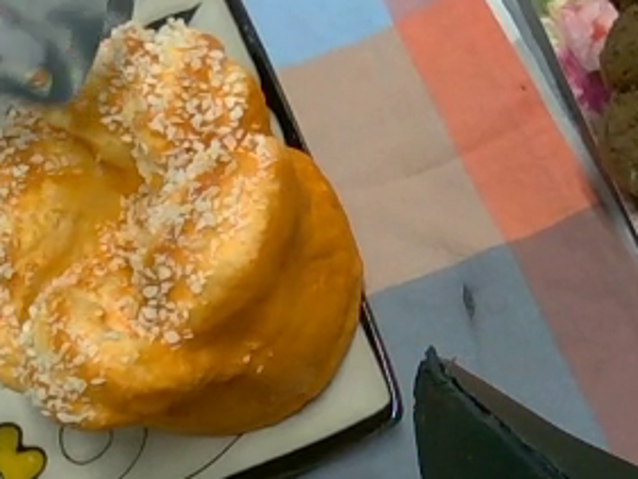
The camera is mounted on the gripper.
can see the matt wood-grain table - false
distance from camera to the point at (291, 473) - 28.9 centimetres
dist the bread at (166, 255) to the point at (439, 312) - 11.5 centimetres
